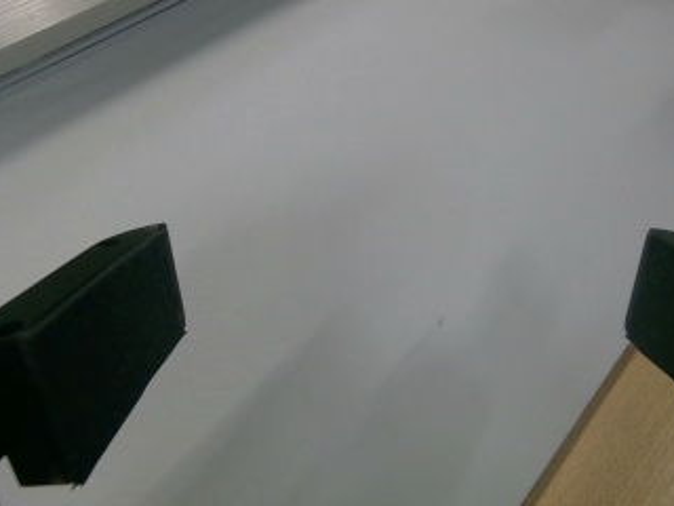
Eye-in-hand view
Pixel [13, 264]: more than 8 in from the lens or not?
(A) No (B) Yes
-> A
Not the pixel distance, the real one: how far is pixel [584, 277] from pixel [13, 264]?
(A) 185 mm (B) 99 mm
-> A
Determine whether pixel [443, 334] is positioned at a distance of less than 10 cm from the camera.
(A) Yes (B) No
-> B
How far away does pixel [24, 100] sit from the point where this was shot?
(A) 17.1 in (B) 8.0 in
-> B
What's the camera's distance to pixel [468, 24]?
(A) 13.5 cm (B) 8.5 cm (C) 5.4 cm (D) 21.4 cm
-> D
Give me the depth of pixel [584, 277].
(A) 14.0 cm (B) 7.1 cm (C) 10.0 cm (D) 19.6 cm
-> A
